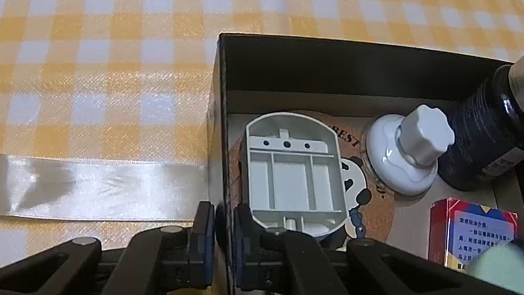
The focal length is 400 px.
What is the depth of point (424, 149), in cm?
19.6
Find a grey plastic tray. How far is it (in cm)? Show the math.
Position in the image: (294, 165)
Endpoints: (243, 181), (341, 170)
Span in pixels = sqrt((341 - 243)**2 + (181 - 170)**2) = 99 px
Real span ~ 4.9 cm
Depth = focal length * real span / span in pixels = 400 * 4.9 / 99 = 19.8 cm
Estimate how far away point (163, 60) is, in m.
0.230
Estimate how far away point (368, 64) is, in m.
0.190
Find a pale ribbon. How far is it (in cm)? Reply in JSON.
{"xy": [98, 186], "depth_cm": 19.4}
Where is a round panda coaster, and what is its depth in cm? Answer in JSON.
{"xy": [361, 189], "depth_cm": 21.1}
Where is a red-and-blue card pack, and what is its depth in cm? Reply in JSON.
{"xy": [473, 237], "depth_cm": 18.9}
